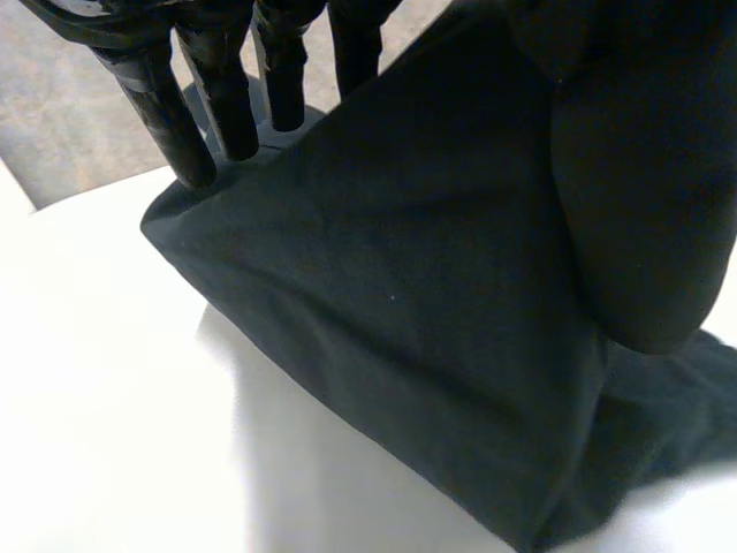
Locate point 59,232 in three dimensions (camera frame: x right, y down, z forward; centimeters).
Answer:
(-38.3, -5.9, 55.2)

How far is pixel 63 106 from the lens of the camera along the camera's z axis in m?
0.672

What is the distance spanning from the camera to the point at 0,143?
0.681 metres

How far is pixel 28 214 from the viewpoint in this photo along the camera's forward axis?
685 millimetres

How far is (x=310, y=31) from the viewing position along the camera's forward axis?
0.687 meters

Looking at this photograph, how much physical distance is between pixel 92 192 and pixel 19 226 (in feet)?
0.377

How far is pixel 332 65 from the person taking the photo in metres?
0.712

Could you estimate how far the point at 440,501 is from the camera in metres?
0.249

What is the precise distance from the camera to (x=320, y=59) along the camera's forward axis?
0.706m

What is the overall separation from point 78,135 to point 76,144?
16 mm

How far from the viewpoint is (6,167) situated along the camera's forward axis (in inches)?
27.01

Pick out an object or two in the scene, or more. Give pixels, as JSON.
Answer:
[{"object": "cloth", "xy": [403, 324]}]

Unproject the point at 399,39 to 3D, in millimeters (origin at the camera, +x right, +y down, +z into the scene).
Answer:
(47, -382, 713)
